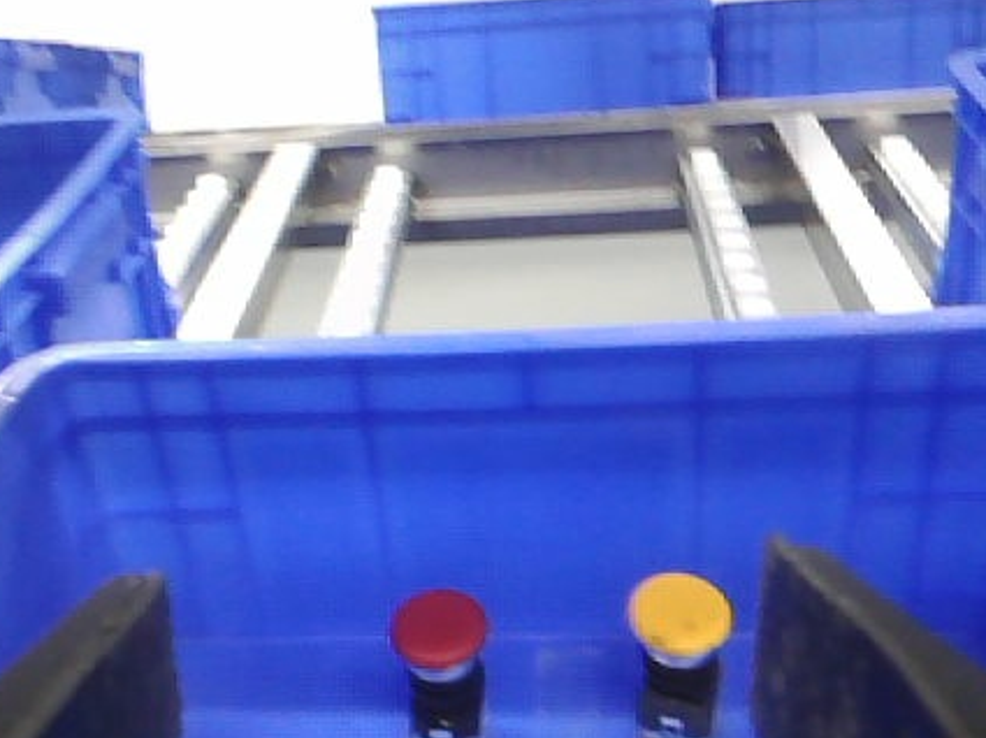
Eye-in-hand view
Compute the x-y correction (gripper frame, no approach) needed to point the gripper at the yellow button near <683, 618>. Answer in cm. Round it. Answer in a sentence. Move the gripper 9 cm to the right and 18 cm down.
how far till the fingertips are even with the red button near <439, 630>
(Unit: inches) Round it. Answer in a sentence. The along-axis distance from the fingertips to the red button near <439, 630> works out to 10 in.
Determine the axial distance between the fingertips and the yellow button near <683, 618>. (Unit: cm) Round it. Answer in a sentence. The approach depth from the fingertips to the yellow button near <683, 618> is about 26 cm.
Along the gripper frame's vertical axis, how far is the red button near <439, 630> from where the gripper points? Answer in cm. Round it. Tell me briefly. You'd move 19 cm down.
